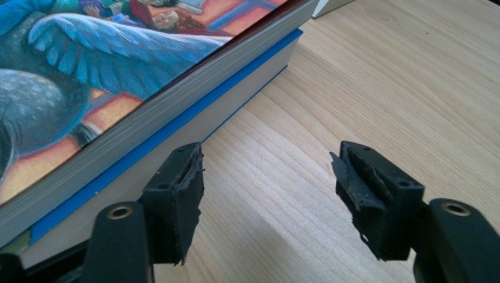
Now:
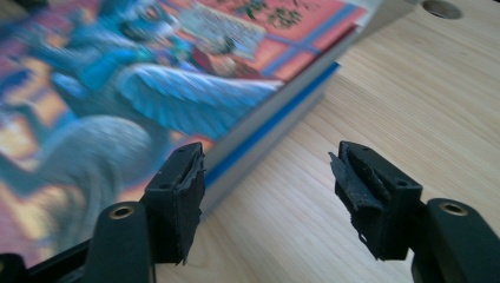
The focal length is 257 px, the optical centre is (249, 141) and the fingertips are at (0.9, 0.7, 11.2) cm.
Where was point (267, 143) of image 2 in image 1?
[219, 113]
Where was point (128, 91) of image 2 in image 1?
[43, 42]
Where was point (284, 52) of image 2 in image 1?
[236, 6]
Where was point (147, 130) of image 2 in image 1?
[61, 87]
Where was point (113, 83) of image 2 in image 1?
[25, 32]
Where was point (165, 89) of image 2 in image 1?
[90, 41]
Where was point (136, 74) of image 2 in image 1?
[55, 24]
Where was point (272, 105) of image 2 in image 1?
[220, 65]
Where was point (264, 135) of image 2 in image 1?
[214, 102]
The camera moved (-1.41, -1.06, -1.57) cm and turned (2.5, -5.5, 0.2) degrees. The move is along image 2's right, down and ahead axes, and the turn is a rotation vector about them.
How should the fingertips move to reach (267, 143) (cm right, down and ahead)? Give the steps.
Match in image 1: (219, 113)
Lens distortion: small
Corrected for the turn = (219, 113) rotated by (-2.5, 5.5, -0.2) degrees = (244, 125)
Disparity in x = 244 - 267 = -23 px
Pixels from centre = 244 - 249 = -5 px
Depth = (focal length × move right - pixels from centre × move ahead) / disparity = (257 × (-1.41) - (-5) × (-1.57)) / (-23) = (-362.37 - 7.85) / (-23) = -370.22 / (-23) = 16.1 cm
Right of the camera = (x - centre x) × depth / focal length = (267 - 249) × 16.1 / 257 = 1.1 cm
Down from the camera = (y - centre y) × depth / focal length = (143 - 141) × 16.1 / 257 = 0.1 cm
From the fingertips = (right, down, depth) - fingertips = (1.1, 0.1, 16.1) - (0.9, 0.7, 11.2) = (0.2, -0.6, 4.9) cm
Between the fingers? no
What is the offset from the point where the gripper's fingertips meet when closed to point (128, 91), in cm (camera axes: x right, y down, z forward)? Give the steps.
Match in image 1: (43, 42)
Lens distortion: small
Corrected for the turn = (43, 42) rotated by (-2.5, 5.5, -0.2) degrees = (83, 61)
Disparity in x = 83 - 128 = -45 px
Pixels from centre = 83 - 249 = -166 px
Depth = (focal length × move right - pixels from centre × move ahead) / disparity = (257 × (-1.41) - (-166) × (-1.57)) / (-45) = (-362.37 - 260.62) / (-45) = -622.99 / (-45) = 13.8 cm
Right of the camera = (x - centre x) × depth / focal length = (128 - 249) × 13.8 / 257 = -6.5 cm
Down from the camera = (y - centre y) × depth / focal length = (91 - 141) × 13.8 / 257 = -2.7 cm
From the fingertips = (right, down, depth) - fingertips = (-6.5, -2.7, 13.8) - (0.9, 0.7, 11.2) = (-7.4, -3.4, 2.6) cm
Between the fingers? no
